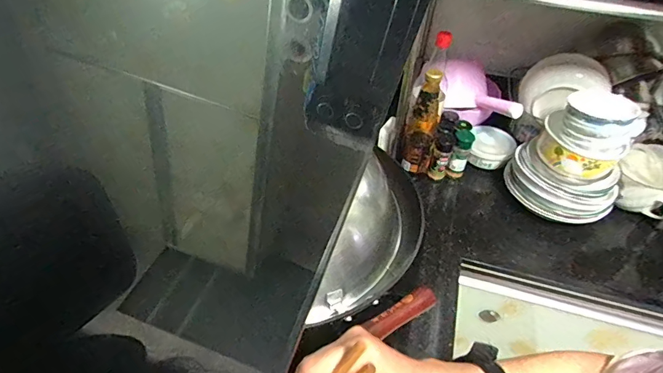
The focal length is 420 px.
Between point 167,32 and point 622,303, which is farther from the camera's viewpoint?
point 167,32

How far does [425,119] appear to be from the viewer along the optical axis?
846 mm

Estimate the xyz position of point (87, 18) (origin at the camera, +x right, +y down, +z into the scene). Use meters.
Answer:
(-0.589, -0.406, 1.013)

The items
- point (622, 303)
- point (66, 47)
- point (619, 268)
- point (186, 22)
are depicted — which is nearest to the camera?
point (622, 303)

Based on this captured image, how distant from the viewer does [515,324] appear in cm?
88.4

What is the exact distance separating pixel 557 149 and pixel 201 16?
31.31 inches

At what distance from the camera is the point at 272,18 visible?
0.87m

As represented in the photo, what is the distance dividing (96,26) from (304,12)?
1.979ft

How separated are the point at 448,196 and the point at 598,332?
0.39 meters

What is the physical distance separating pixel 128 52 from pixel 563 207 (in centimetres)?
106.1

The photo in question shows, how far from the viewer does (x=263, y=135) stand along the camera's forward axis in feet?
3.59

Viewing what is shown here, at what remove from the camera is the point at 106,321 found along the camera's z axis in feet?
4.36

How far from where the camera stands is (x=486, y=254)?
0.80m

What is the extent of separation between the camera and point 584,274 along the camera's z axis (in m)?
0.80

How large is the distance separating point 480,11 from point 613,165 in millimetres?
564

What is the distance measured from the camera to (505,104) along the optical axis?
3.022 ft

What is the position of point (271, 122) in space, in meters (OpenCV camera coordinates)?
(-0.151, -0.162, 1.058)

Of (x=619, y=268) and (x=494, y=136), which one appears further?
(x=494, y=136)

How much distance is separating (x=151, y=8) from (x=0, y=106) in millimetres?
527

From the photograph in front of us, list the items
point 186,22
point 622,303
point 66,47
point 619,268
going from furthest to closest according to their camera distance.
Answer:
point 66,47 → point 186,22 → point 619,268 → point 622,303

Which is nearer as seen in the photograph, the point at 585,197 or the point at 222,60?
the point at 585,197

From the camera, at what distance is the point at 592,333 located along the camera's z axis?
834 mm

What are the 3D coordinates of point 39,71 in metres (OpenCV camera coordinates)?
(-0.773, -0.305, 1.108)
